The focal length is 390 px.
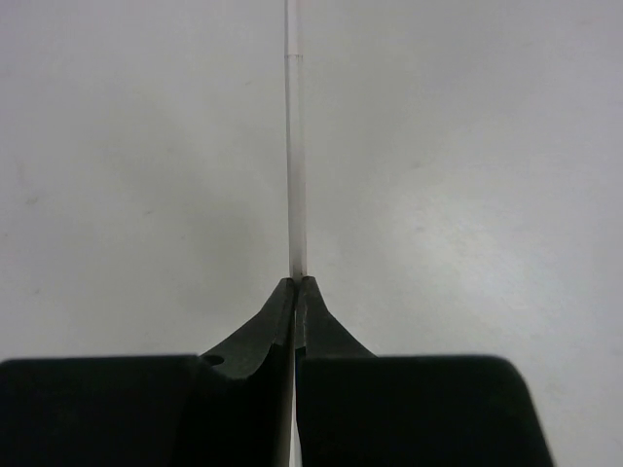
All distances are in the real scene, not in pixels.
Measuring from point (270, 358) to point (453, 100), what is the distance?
0.715 ft

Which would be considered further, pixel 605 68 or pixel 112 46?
pixel 112 46

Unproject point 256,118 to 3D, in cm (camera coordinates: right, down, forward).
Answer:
(-3.7, -7.6, 24.7)

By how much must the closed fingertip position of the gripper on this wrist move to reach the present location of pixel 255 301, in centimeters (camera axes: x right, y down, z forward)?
(-3.3, 2.3, 10.3)

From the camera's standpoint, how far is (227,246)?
0.252m

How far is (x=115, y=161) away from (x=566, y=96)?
0.290 meters

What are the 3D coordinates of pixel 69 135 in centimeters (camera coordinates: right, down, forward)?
(-16.4, -6.8, 25.6)

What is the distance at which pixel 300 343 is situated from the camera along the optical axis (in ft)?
0.276

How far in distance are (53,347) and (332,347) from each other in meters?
0.266

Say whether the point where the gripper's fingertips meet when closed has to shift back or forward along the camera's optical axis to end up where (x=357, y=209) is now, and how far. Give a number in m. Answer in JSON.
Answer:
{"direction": "forward", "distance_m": 0.096}

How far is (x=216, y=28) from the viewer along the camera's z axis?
24.6cm

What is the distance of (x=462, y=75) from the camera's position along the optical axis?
0.237 meters

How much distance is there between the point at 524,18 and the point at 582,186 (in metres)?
0.109

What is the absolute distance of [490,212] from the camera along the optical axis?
0.240 meters

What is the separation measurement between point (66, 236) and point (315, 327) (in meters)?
0.238

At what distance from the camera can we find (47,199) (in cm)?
26.0

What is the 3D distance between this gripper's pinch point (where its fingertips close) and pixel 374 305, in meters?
0.110

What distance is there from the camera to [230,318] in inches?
10.01

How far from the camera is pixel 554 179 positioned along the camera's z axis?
0.774 ft

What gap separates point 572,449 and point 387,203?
0.643ft

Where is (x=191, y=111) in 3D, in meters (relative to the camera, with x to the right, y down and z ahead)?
(-0.080, -0.081, 0.250)

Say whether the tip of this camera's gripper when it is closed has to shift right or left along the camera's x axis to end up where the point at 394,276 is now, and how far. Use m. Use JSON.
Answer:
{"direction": "right", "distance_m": 0.057}

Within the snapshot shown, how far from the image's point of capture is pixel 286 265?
0.820 ft
